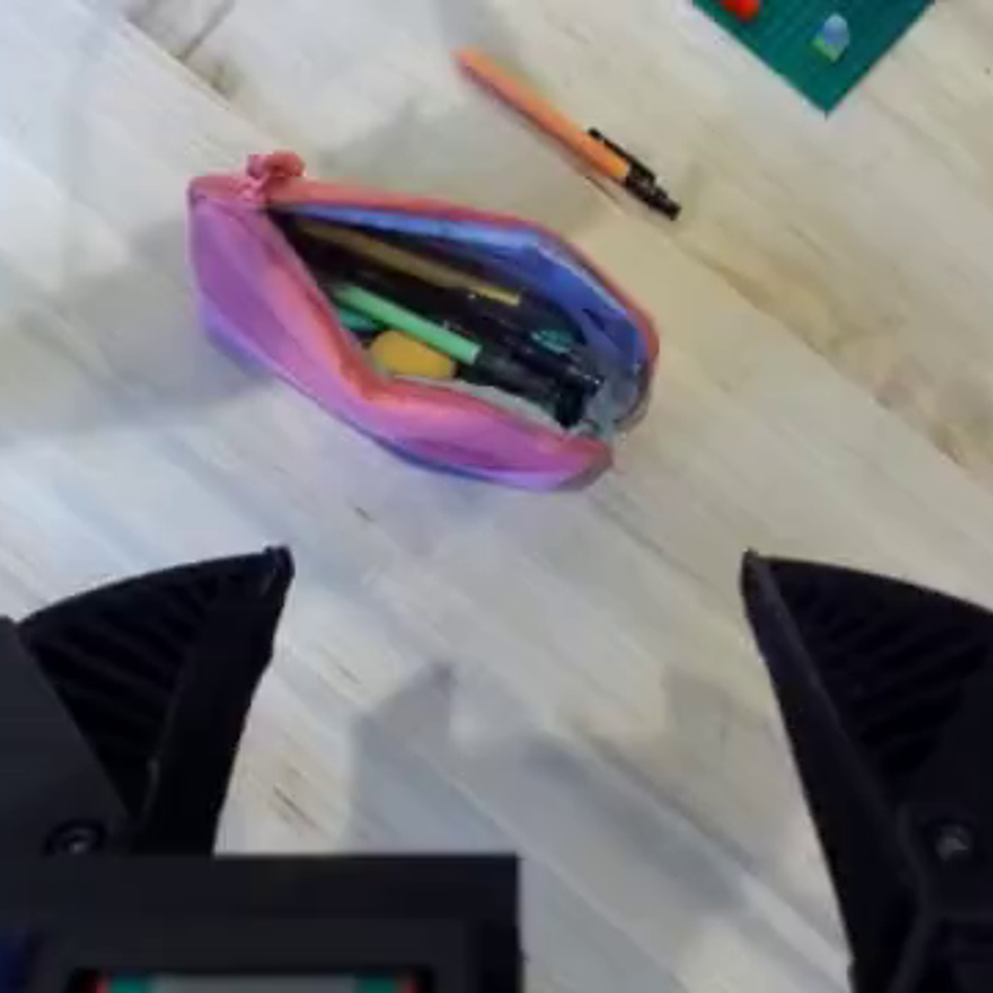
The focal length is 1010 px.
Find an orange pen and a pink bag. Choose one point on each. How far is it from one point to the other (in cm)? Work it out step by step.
Orange pen: pixel (599, 153), depth ≈ 52.4 cm
Pink bag: pixel (484, 437), depth ≈ 42.4 cm
Gap across the image ≈ 16.3 cm
Depth gap = 52.4 - 42.4 = 10.0 cm
Distance = √(gap across the image² + depth gap²) = √(16.3² + 10.0²) = 19.1 cm
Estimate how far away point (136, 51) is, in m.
0.528
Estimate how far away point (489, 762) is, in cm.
47.6
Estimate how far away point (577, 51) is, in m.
0.542
